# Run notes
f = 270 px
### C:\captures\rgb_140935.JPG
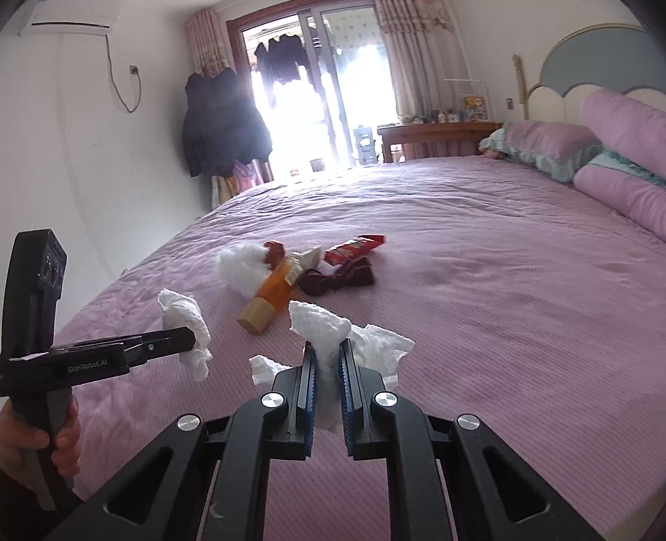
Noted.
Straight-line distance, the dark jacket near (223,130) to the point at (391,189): 1.776 m.
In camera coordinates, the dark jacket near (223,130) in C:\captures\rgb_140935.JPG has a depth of 1.906 m.
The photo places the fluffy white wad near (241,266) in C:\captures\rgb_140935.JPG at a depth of 0.358 m.
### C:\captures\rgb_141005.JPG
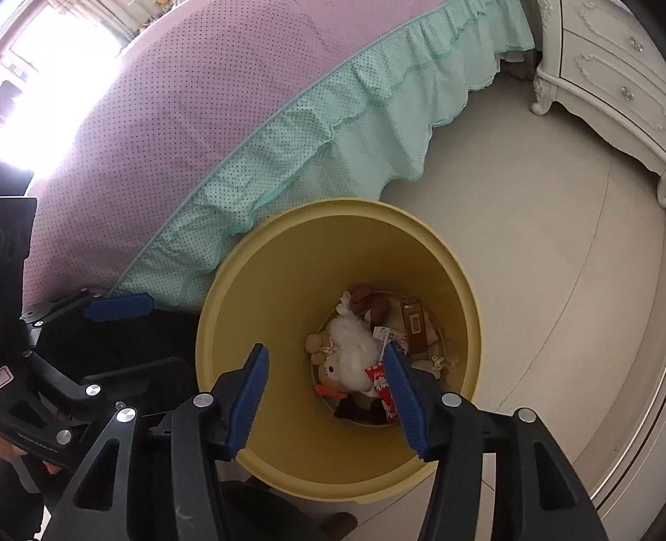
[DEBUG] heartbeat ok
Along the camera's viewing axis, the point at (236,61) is 0.175 m out.
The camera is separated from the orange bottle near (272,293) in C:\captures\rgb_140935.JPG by 0.330 m.
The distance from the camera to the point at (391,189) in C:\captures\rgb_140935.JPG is 0.840 m.
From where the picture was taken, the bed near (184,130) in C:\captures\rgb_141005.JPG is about 0.188 m away.
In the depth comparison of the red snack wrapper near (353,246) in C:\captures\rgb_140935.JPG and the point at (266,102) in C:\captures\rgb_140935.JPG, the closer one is the red snack wrapper near (353,246) in C:\captures\rgb_140935.JPG.
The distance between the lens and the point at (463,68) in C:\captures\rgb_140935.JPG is 1.787 m.
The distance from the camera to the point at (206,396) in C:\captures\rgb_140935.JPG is 0.224 m.
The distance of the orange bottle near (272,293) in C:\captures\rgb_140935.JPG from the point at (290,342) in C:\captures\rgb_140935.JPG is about 0.076 m.
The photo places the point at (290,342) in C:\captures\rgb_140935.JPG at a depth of 0.281 m.
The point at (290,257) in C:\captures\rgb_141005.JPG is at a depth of 0.337 m.
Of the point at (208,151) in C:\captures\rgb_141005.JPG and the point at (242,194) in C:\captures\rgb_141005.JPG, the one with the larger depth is the point at (242,194) in C:\captures\rgb_141005.JPG.
